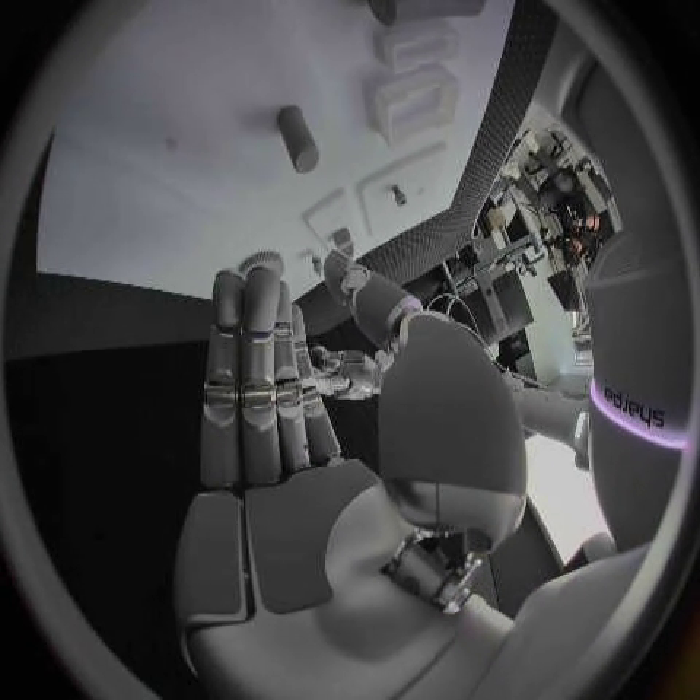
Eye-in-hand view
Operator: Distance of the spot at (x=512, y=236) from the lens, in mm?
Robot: 1156 mm
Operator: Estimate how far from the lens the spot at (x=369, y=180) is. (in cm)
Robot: 18.1 cm
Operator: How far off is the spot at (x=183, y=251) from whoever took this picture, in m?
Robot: 0.137 m
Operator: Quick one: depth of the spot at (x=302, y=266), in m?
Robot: 0.284 m
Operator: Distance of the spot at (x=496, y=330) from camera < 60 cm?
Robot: Nope
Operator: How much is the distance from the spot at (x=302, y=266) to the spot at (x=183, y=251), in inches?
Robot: 6.8 in
